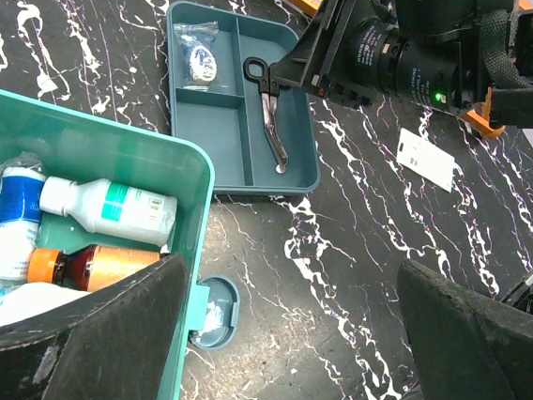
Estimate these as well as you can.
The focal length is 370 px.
[request] In order to align with the white bottle at (109, 208), should the arm translate left or right?
Options: right | left
[reply] left
[request] What's the straight-line gap from fingertip to the orange cap?
Options: 73.8 cm | 21.5 cm | 39.8 cm
[reply] 21.5 cm
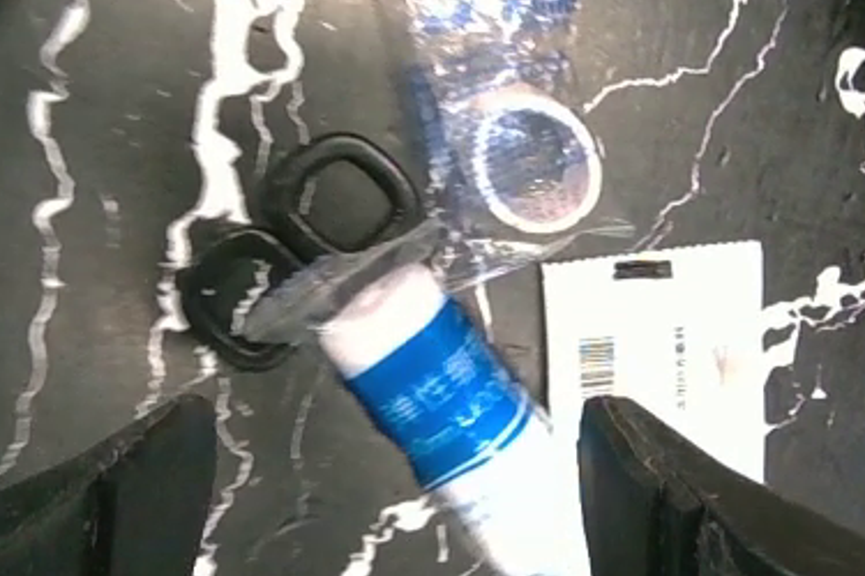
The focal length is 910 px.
[request] In order to align with the white barcoded card, should the arm translate left or right?
Options: left | right
[reply] right
[request] What's the straight-line gap from fingertip to the white bottle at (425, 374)?
Options: 6.1 cm | 3.0 cm | 2.1 cm | 4.2 cm
[reply] 4.2 cm
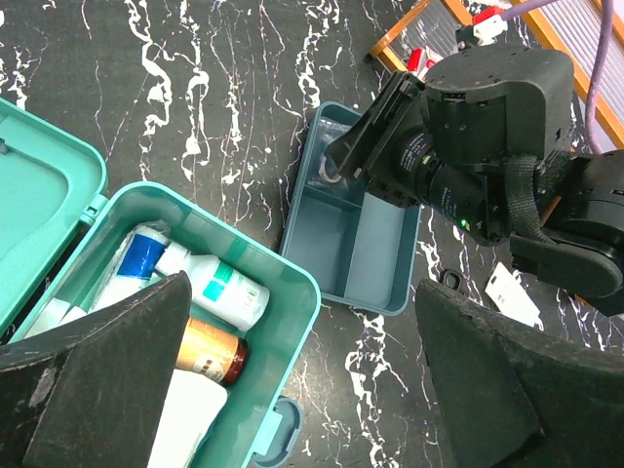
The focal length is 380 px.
[request] In order to align with the brown bottle at (213, 353), should the arm translate left or right?
Options: left | right
[reply] left
[request] What's the straight-line gap from fingertip to the white bottle at (226, 292)?
Options: 9.7 cm | 19.4 cm
[reply] 19.4 cm
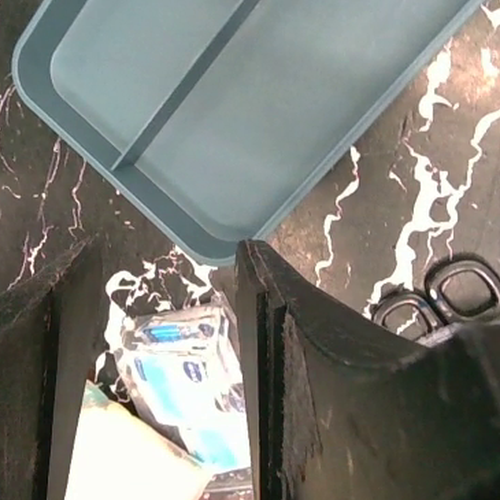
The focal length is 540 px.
[request] In order to align with the tray at (245, 4), should the arm translate left or right?
Options: right | left
[reply] right
